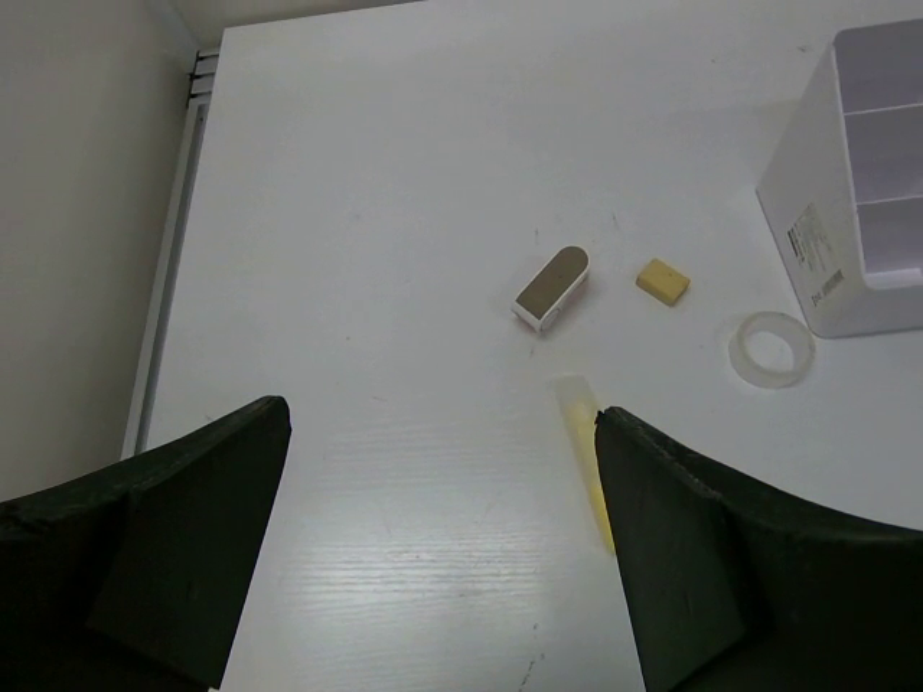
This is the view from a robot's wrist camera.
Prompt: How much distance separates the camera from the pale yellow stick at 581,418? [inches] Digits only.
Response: 15.3

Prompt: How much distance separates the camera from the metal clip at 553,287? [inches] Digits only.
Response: 15.6

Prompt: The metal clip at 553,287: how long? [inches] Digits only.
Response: 2.5

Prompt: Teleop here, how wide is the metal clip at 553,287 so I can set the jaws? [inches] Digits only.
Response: 1.0

